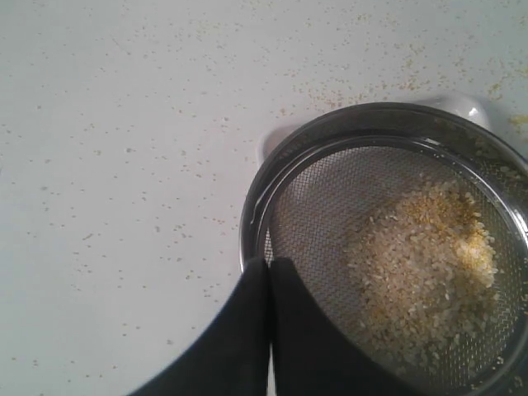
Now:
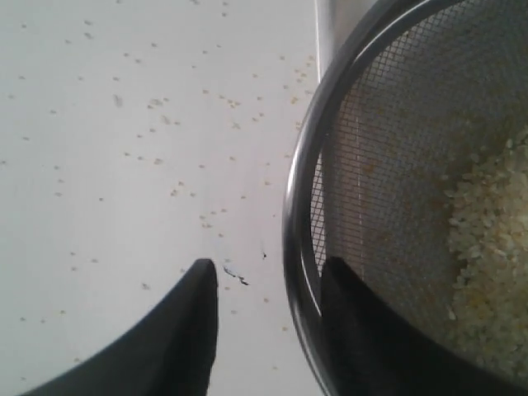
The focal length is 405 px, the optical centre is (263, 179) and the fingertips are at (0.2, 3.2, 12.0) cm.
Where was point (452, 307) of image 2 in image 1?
[362, 319]
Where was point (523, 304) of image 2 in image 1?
[402, 308]
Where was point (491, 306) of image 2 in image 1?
[385, 314]
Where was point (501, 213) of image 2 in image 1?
[375, 255]
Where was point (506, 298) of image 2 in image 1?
[390, 306]
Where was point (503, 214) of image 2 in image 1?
[376, 255]
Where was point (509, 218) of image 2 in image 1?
[379, 256]
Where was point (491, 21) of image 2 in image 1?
[351, 164]
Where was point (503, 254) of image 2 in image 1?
[381, 277]
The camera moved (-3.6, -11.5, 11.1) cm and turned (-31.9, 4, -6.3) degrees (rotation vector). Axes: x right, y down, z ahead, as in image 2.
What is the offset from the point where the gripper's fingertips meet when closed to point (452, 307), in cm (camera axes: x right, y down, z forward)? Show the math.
In image 1: (362, 319)
Lens distortion: small
With the camera's turn undone = (362, 319) rotated by (31.9, -4, 6.3) degrees = (326, 95)
Parallax in y = 95 - 307 = -212 px
Pixels from centre = 95 - 179 = -84 px
Depth = (focal length * move down - pixels from centre * move ahead) / parallax = (405 * (-11.5) - (-84) * 11.1) / (-212) = (-4657.5 - (-932.4)) / (-212) = -3725.1 / (-212) = 17.6 cm
Right of the camera = (x - centre x) * depth / focal length = (452 - 263) * 17.6 / 405 = 8.2 cm
Down from the camera = (y - centre y) * depth / focal length = (307 - 179) * 17.6 / 405 = 5.6 cm
From the fingertips = (right, down, depth) - fingertips = (8.2, 5.6, 17.6) - (0.2, 3.2, 12.0) = (8.0, 2.4, 5.6) cm
Would the fingertips close on that exact spot? no
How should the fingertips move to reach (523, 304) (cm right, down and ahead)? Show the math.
In image 1: (402, 308)
Lens distortion: small
With the camera's turn undone = (402, 308) rotated by (31.9, -4, 6.3) degrees = (366, 89)
Parallax in y = 89 - 304 = -215 px
Pixels from centre = 89 - 179 = -90 px
Depth = (focal length * move down - pixels from centre * move ahead) / parallax = (405 * (-11.5) - (-90) * 11.1) / (-215) = (-4657.5 - (-999)) / (-215) = -3658.5 / (-215) = 17.0 cm
Right of the camera = (x - centre x) * depth / focal length = (523 - 263) * 17.0 / 405 = 10.9 cm
Down from the camera = (y - centre y) * depth / focal length = (304 - 179) * 17.0 / 405 = 5.2 cm
From the fingertips = (right, down, depth) - fingertips = (10.9, 5.2, 17.0) - (0.2, 3.2, 12.0) = (10.7, 2.0, 5.0) cm
Would the fingertips close on that exact spot? no
